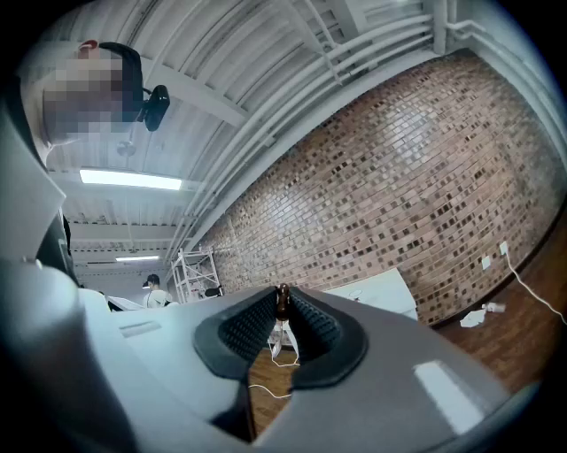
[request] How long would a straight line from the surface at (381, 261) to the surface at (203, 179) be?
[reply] 9.1 feet
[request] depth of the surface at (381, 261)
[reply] 3.1 feet
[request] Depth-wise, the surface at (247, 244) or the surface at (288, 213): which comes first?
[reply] The surface at (288, 213)
